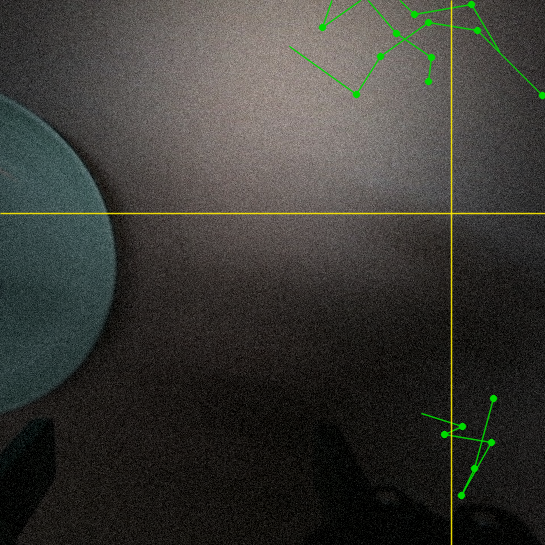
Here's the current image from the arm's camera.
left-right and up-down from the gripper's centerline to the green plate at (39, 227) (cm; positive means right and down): [-9.8, -8.3]
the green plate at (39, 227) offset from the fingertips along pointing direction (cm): 11.8
